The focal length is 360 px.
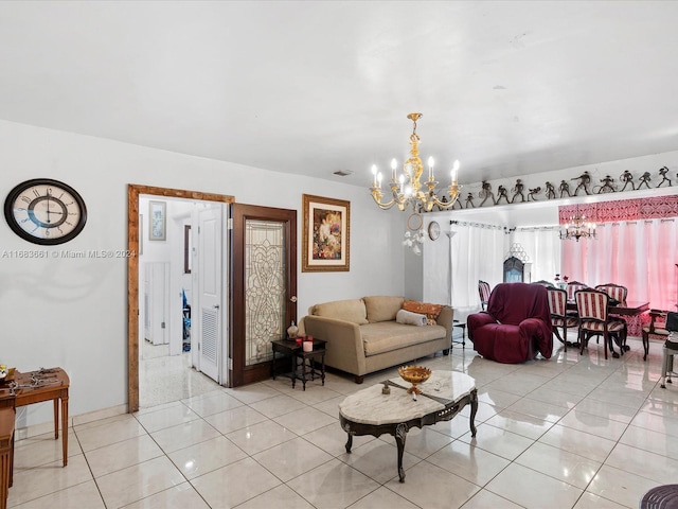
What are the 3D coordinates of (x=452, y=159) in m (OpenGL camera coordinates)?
(1.29, 1.08, -4.14)

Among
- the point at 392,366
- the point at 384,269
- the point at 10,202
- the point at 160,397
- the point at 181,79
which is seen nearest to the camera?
the point at 181,79

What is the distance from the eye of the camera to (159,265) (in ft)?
19.0

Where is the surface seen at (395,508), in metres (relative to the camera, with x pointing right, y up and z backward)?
(0.33, -1.48, -2.12)

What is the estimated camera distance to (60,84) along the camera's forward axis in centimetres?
232

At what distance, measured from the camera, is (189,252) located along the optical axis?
583cm

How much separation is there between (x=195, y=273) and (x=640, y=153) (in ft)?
17.5

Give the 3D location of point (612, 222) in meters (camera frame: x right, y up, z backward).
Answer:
(5.37, 0.63, -7.15)

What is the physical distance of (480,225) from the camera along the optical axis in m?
7.54

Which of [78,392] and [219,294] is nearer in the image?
[78,392]

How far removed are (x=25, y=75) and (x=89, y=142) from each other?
3.75 ft

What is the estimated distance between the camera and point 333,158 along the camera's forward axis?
161 inches

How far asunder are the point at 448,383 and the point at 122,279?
3.12 metres

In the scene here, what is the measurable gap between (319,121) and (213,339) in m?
2.89

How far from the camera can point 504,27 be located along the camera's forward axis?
1.76 m

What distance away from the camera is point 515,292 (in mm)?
5562

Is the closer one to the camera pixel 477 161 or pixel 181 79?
pixel 181 79

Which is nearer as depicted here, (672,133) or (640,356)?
(672,133)

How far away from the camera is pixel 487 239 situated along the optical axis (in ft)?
25.8

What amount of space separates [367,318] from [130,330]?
120 inches

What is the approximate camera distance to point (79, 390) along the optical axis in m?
3.24

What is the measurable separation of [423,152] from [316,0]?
96.3 inches

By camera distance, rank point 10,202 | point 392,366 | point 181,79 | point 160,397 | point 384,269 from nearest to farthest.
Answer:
point 181,79, point 10,202, point 160,397, point 392,366, point 384,269
